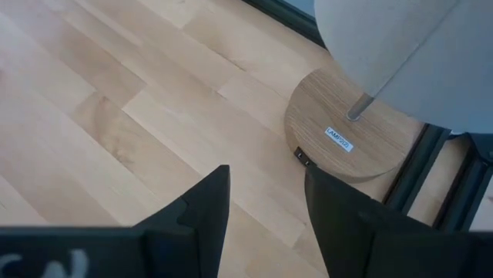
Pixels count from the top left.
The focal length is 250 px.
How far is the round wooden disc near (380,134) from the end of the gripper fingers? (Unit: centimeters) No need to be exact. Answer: About 21 cm
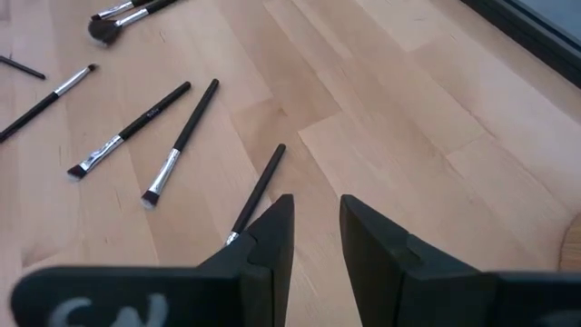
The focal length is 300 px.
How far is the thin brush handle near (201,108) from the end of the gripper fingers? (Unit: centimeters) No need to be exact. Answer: About 20 cm
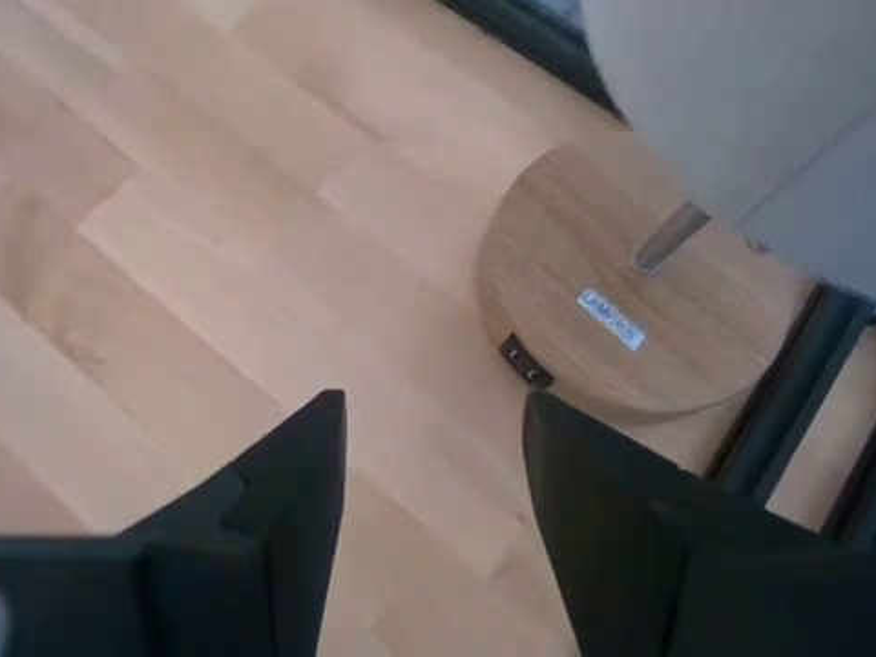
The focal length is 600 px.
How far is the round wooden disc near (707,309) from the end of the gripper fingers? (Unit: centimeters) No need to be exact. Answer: About 20 cm
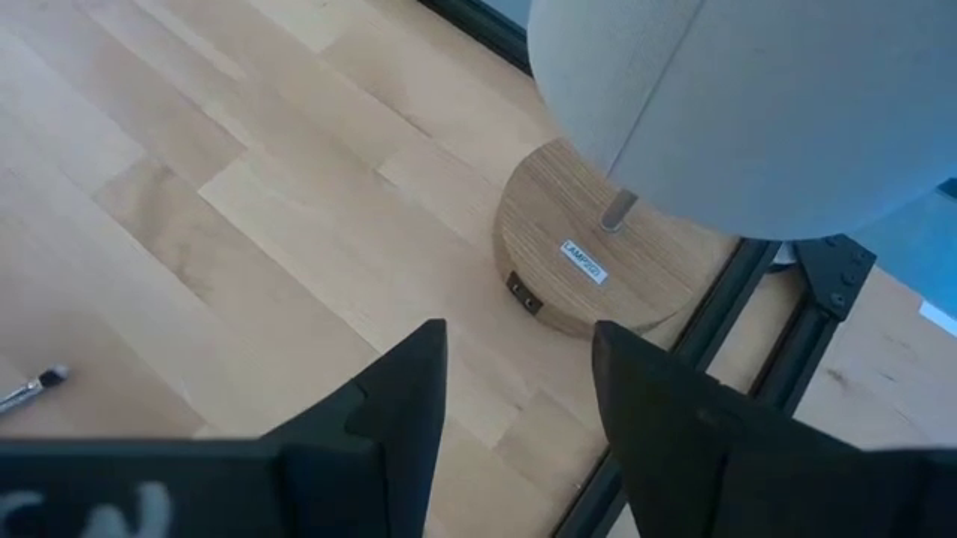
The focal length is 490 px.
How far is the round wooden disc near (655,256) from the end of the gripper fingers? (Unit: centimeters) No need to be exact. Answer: About 22 cm
